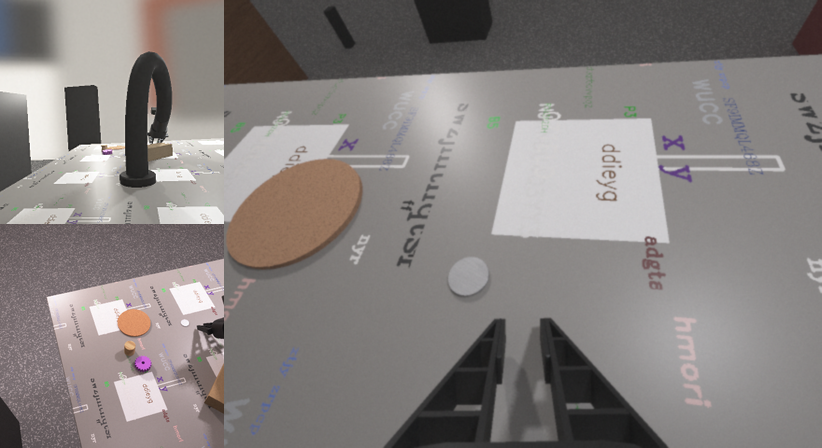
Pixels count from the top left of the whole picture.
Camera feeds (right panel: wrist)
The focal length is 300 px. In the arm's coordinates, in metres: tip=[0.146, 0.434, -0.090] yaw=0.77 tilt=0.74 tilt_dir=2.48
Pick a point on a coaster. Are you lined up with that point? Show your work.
Coaster: at (294, 213)
Where the gripper would land if lowered straight down: (524, 332)
Gap right in the picture: about -0.160 m
Gap up in the picture: about 0.087 m
Picture right, in the arm's axes = (cos(yaw), sin(yaw)) = (cos(0.77), sin(0.77)) = (0.718, 0.696)
Picture up, in the arm's axes = (-sin(yaw), cos(yaw)) = (-0.696, 0.718)
Move = gap right * picture right + gap up * picture up = -0.160 * (0.718, 0.696) + 0.087 * (-0.696, 0.718) = (-0.175, -0.049) m
Goal = tip + move = (0.146, 0.434) + (-0.175, -0.049) = (-0.029, 0.385) m
Length of the move = sqrt((-0.175)^2 + (-0.049)^2) = 0.182 m
Lined up (within 0.02 m)? 0.182 >= 0.02, so no
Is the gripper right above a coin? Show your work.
Coin: at (468, 276)
Where the gripper would land if lowered straight down: (524, 332)
Gap right in the picture: about -0.032 m
Gap up in the picture: about 0.032 m
Picture right, in the arm's axes = (cos(yaw), sin(yaw)) = (cos(0.77), sin(0.77)) = (0.718, 0.696)
Picture up, in the arm's axes = (-sin(yaw), cos(yaw)) = (-0.696, 0.718)
Move = gap right * picture right + gap up * picture up = -0.032 * (0.718, 0.696) + 0.032 * (-0.696, 0.718) = (-0.045, 0.001) m
Goal = tip + move = (0.146, 0.434) + (-0.045, 0.001) = (0.101, 0.435) m
Length of the move = sqrt((-0.045)^2 + 0.001^2) = 0.045 m
Lined up (within 0.02 m)? 0.045 >= 0.02, so no
